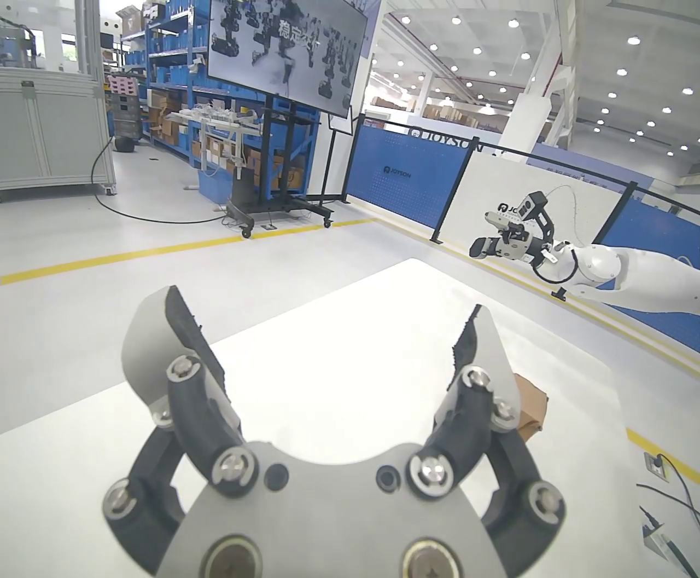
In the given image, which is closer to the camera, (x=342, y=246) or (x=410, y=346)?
(x=410, y=346)

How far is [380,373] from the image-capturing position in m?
0.404

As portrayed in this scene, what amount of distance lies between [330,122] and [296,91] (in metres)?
0.848

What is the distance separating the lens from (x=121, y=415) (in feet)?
0.814

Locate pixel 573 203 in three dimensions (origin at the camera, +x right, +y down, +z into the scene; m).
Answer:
(2.234, -0.839, 2.310)

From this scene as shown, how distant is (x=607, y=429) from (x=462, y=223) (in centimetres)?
298.4

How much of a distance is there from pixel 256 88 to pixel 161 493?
236.5 centimetres

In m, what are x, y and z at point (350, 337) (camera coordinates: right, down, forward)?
(0.029, 0.076, 0.458)

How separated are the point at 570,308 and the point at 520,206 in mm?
2779

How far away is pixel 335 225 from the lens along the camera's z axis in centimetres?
292.7

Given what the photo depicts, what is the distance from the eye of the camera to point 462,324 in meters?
0.597

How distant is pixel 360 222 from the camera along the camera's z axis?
3.260 metres

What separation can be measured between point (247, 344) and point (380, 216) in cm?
361.2

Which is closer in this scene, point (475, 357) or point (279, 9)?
point (475, 357)

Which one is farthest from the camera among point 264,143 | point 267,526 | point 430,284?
point 264,143

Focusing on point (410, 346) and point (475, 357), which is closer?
point (475, 357)

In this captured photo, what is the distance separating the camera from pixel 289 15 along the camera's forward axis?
1674 mm

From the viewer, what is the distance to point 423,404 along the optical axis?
372mm

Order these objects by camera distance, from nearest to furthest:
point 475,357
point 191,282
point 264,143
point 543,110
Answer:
point 475,357
point 191,282
point 264,143
point 543,110

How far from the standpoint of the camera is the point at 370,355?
1.411ft

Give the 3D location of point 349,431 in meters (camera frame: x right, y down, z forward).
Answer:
(0.018, 0.162, 0.305)

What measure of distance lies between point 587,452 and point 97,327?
62.78 inches

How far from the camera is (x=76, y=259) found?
1.444 metres
